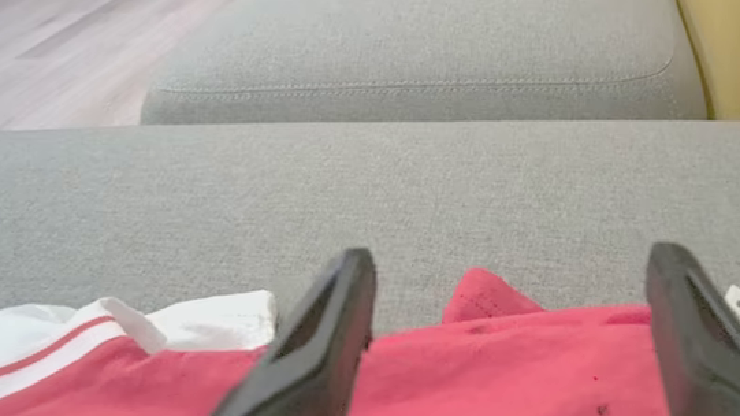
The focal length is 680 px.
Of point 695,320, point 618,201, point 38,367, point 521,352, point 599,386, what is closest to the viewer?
point 695,320

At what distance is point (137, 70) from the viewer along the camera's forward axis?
1.75 m

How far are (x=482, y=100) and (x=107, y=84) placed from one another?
1.31 metres

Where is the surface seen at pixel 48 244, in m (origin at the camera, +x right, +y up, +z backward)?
(-0.170, -0.020, -0.400)

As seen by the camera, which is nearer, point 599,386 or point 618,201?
point 599,386

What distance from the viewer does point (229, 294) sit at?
0.31 metres

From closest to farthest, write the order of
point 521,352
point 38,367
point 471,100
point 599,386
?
point 599,386, point 521,352, point 38,367, point 471,100

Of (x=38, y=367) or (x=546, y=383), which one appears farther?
(x=38, y=367)

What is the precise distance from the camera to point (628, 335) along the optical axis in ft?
0.65

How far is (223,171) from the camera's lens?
1.447 feet

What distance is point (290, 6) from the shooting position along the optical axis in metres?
0.76

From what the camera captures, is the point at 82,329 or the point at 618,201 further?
the point at 618,201

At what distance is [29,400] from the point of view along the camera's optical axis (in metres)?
0.23

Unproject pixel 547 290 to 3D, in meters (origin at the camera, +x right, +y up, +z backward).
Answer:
(0.078, -0.037, -0.289)

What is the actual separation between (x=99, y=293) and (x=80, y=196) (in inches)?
4.60

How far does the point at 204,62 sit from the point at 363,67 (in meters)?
0.17

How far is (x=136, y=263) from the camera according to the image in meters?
0.36

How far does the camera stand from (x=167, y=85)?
0.71 meters

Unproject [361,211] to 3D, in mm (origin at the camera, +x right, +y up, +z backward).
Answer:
(-3, -2, -368)

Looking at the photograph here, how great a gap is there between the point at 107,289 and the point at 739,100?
1.648 feet

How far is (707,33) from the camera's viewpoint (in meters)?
0.62

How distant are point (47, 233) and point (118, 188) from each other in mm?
52

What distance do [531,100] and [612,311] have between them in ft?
1.30
